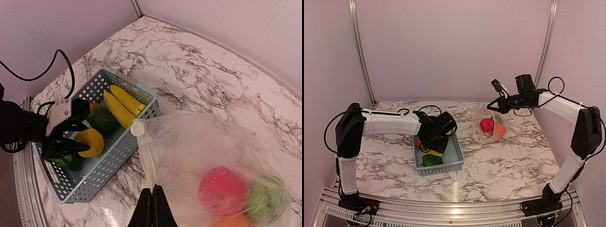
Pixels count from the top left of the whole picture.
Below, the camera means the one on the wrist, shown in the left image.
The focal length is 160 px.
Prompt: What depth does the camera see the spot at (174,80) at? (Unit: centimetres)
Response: 42.6

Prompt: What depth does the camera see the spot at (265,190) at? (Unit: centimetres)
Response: 21.0

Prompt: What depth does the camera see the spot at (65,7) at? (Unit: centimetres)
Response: 55.5

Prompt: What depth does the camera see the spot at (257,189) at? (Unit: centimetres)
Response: 21.7

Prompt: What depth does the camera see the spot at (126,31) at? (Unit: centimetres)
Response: 66.9

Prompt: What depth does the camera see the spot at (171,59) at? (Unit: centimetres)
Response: 47.4

